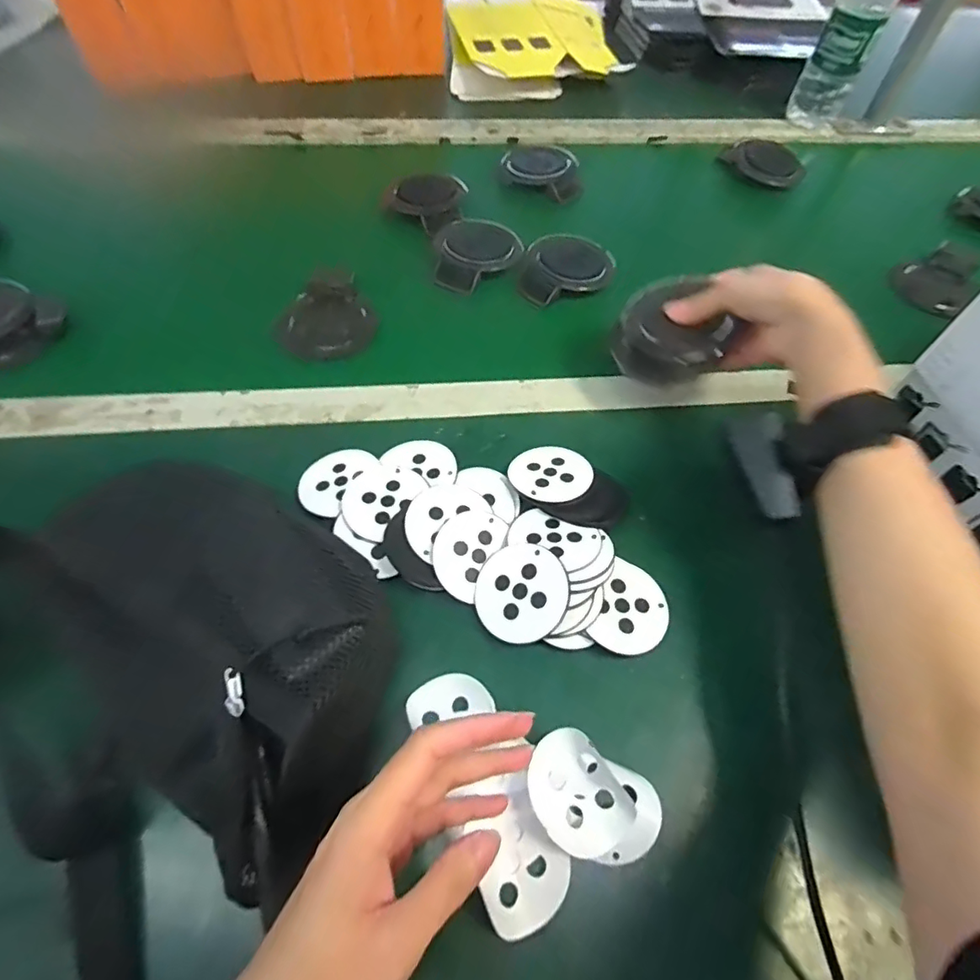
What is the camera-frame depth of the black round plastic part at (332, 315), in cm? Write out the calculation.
Opposite edges: (274, 323), (378, 323)
Real size across the line of sight: about 9.9 cm
Apparent size = 378 - 274 = 104 px
Focal length: about 530 px
Distance = focal length * real size / apparent size = 530 * 9.9 / 104 = 50.5 cm
